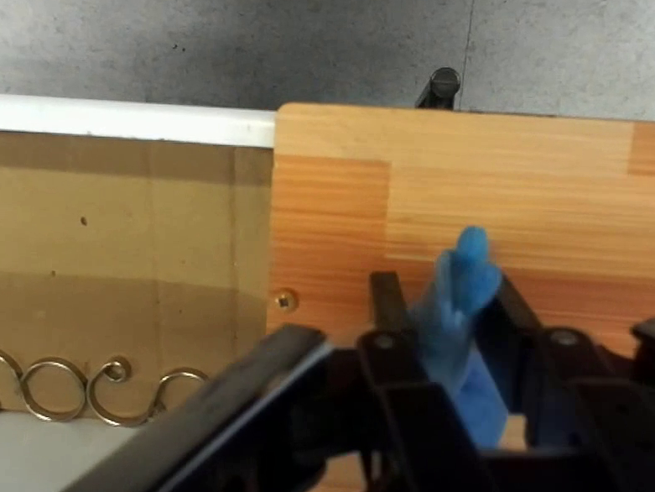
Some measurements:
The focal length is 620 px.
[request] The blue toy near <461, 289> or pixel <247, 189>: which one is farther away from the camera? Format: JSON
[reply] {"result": "pixel <247, 189>"}
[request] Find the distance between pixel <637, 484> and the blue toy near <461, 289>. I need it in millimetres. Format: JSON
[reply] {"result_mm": 83}
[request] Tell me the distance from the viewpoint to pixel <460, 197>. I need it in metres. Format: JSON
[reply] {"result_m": 0.193}
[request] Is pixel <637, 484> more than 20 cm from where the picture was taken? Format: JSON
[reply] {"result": false}
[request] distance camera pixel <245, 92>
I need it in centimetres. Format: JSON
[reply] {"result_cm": 79.5}
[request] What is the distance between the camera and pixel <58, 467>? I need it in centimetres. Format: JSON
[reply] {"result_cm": 29.8}
